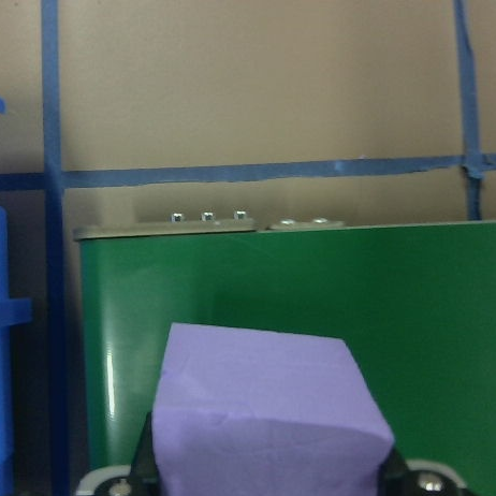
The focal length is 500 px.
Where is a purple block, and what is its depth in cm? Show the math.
Location: (272, 426)
Edges: (152, 419), (383, 419)
Apparent size = 383 - 152 = 231 px
True size ≈ 6.4 cm
Distance from the camera = focal length · true size / apparent size = 500 · 6.4 / 231 = 13.9 cm
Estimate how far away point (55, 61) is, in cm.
29.2
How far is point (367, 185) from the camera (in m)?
0.285
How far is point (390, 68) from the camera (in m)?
0.289
